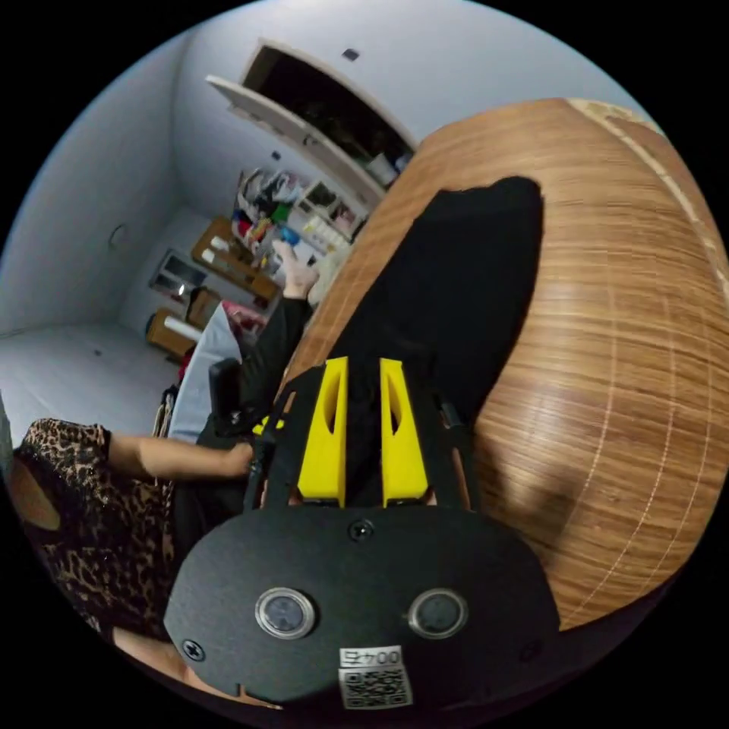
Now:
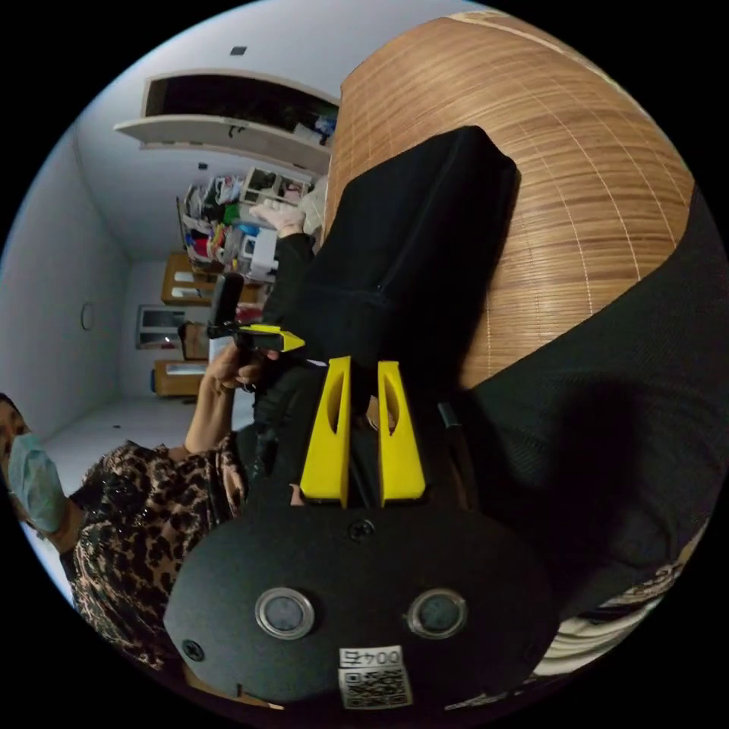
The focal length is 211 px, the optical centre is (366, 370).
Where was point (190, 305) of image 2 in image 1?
[214, 273]
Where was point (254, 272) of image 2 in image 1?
[278, 278]
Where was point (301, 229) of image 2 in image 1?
[305, 294]
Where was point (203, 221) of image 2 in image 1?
[254, 208]
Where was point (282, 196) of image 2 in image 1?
[333, 219]
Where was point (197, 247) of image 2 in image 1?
[240, 227]
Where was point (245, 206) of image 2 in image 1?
[296, 214]
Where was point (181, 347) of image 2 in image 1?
[187, 306]
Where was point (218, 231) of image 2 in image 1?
[262, 224]
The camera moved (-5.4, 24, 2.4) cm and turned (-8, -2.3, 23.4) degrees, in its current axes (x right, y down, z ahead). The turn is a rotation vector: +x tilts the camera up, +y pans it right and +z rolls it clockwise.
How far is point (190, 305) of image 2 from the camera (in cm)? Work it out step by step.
Same point in image 1: (214, 273)
Lens distortion: too large to triangulate
Depth ≈ 327.5 cm
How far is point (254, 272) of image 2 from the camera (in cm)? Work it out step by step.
Same point in image 1: (278, 278)
Lens distortion: too large to triangulate
Depth ≈ 209.1 cm
